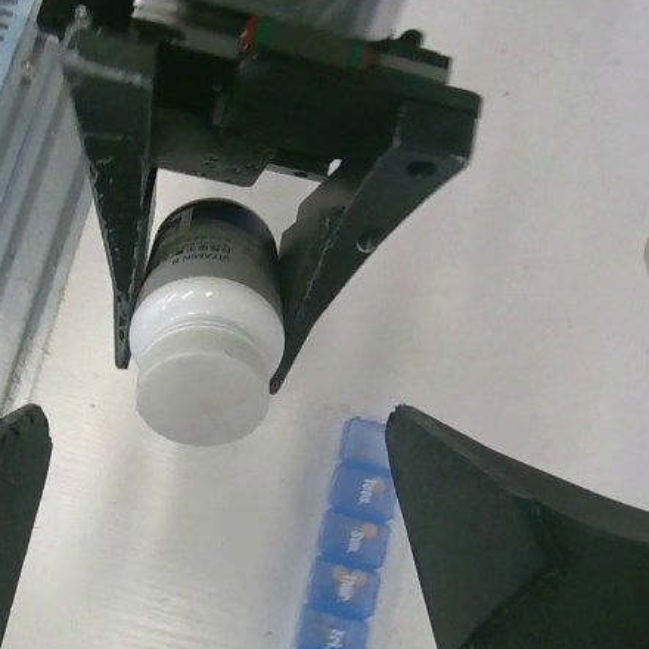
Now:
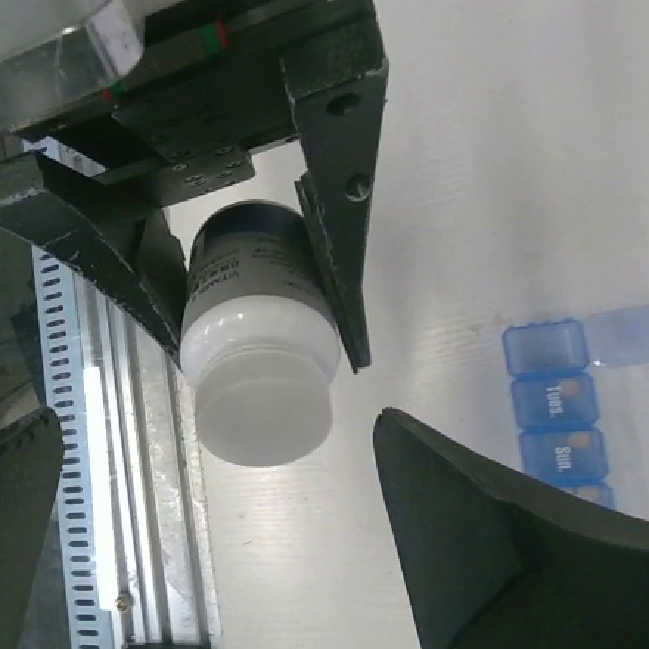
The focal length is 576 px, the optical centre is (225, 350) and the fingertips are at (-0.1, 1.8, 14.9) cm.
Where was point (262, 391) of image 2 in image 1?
[224, 373]
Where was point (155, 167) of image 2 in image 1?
[187, 126]
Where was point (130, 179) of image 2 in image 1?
[159, 123]
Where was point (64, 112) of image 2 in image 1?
[189, 29]
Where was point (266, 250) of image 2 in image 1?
[254, 252]
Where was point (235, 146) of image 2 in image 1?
[274, 152]
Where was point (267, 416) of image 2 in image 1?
[214, 398]
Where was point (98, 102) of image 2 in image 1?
[229, 42]
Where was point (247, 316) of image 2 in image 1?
[232, 299]
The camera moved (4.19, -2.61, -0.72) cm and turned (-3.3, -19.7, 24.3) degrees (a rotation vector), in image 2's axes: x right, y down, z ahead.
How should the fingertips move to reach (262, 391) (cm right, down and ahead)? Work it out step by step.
In image 1: (224, 373)
Lens distortion: small
With the camera's turn undone = (224, 373) rotated by (3.3, 19.7, -24.3) degrees = (427, 296)
Shift in x = 427 - 262 = 165 px
Pixels from centre = 427 - 225 = 202 px
Depth = (focal length · move right - pixels from centre · move ahead) / shift = (576 · 4.19 - 202 · (-0.72)) / 165 = (2413.44 - (-145.44)) / 165 = 2558.88 / 165 = 15.5 cm
Right of the camera = (x - centre x) · depth / focal length = (262 - 225) · 15.5 / 576 = 1.0 cm
Down from the camera = (y - centre y) · depth / focal length = (391 - 350) · 15.5 / 576 = 1.1 cm
Offset = (right, down, depth) - fingertips = (1.0, 1.1, 15.5) - (-0.1, 1.8, 14.9) = (1.1, -0.7, 0.6) cm
Between the fingers? maybe
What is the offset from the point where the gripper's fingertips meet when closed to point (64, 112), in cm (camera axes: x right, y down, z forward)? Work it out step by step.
In image 1: (189, 29)
Lens distortion: small
With the camera's turn undone = (189, 29) rotated by (3.3, 19.7, -24.3) degrees = (244, -11)
Shift in x = 244 - 64 = 180 px
Pixels from centre = 244 - 225 = 19 px
Depth = (focal length · move right - pixels from centre · move ahead) / shift = (576 · 4.19 - 19 · (-0.72)) / 180 = (2413.44 - (-13.68)) / 180 = 2427.12 / 180 = 13.5 cm
Right of the camera = (x - centre x) · depth / focal length = (64 - 225) · 13.5 / 576 = -3.8 cm
Down from the camera = (y - centre y) · depth / focal length = (112 - 350) · 13.5 / 576 = -5.6 cm
Offset = (right, down, depth) - fingertips = (-3.8, -5.6, 13.5) - (-0.1, 1.8, 14.9) = (-3.7, -7.4, -1.4) cm
Between the fingers? no
